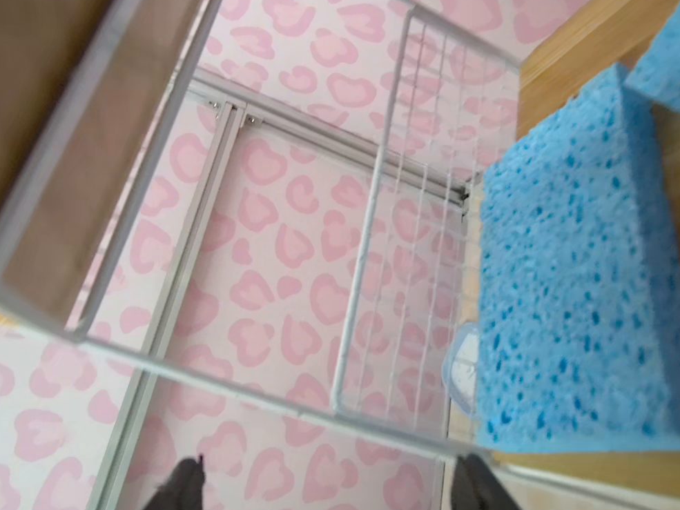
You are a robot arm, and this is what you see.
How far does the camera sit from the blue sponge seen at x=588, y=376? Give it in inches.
5.6 inches
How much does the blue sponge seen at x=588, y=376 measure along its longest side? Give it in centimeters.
12.0 centimeters
